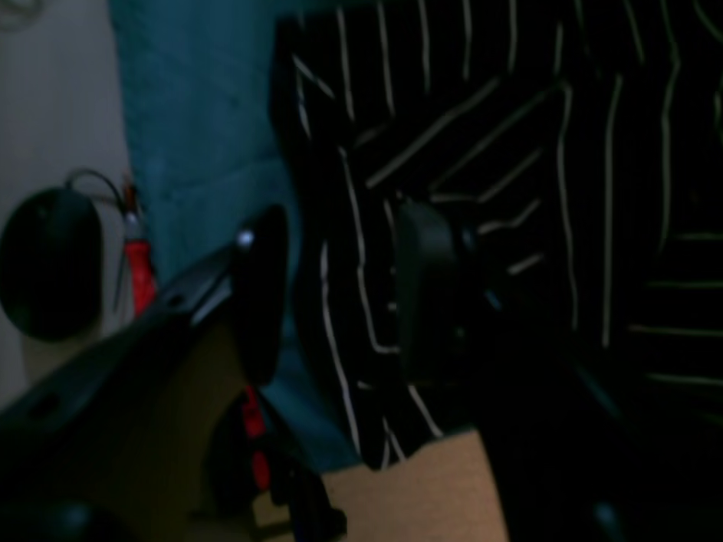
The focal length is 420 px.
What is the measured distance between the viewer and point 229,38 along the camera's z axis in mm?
305

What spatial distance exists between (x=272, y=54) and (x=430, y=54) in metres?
0.114

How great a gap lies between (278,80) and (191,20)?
0.306 ft

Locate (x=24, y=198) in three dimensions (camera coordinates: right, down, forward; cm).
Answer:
(-25.8, -5.5, 31.4)

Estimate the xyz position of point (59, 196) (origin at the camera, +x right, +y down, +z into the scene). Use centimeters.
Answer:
(-21.4, -5.3, 29.0)

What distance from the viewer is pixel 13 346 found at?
0.996 feet

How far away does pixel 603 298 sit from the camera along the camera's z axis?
0.234 meters

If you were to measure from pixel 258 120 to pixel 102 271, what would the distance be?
15.8 centimetres

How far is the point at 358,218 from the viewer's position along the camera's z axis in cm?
27.1

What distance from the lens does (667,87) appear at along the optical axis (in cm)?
24.3

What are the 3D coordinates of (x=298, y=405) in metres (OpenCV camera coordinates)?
(-0.041, 0.088, 0.272)

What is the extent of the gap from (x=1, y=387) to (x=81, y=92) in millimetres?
231

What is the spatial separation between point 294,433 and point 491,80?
0.252 metres

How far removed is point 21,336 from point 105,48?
0.747 ft

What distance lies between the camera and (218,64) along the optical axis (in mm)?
304

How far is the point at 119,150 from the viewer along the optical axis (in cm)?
30.7

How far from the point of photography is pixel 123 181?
304 mm

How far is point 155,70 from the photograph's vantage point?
1.018ft
